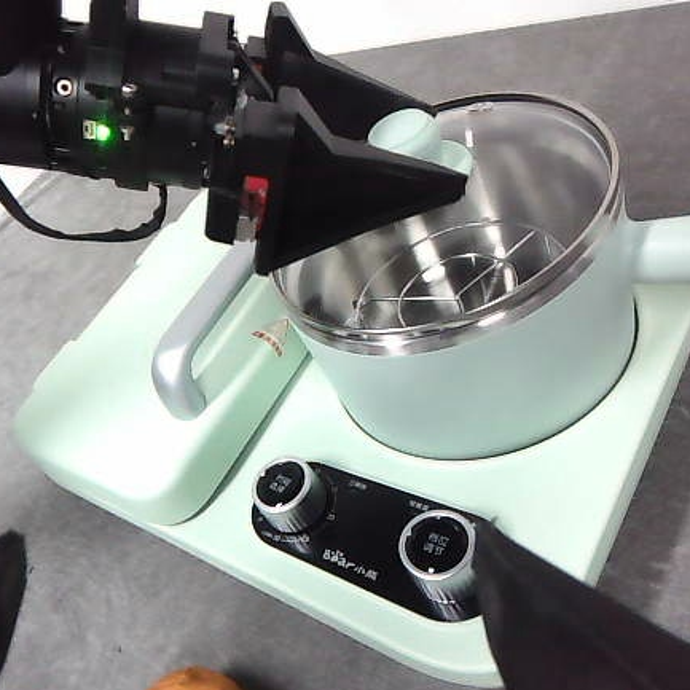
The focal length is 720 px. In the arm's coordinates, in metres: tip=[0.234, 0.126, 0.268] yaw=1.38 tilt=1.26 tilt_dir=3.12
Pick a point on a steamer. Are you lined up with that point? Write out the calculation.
Steamer: pixel (477, 383)
Where the gripper would land if lowered vertically: below the image
Error right in the image ≈ 0.039 m
Error up in the image ≈ 0.150 m
Image right, in the arm's axes = (cos(yaw), sin(yaw)) = (cos(1.38), sin(1.38)) = (0.190, 0.982)
Image up, in the arm's axes = (-sin(yaw), cos(yaw)) = (-0.982, 0.190)
Move = error right × image right + error up × image up = 0.039 × (0.190, 0.982) + 0.150 × (-0.982, 0.190) = (-0.140, 0.067) m
Goal = tip + move = (0.234, 0.126) + (-0.140, 0.067) = (0.094, 0.193) m
Distance to move = √((-0.140)² + 0.067²) = 0.155 m
Lined up (within 0.02 m)? 0.155 ≥ 0.02, so no
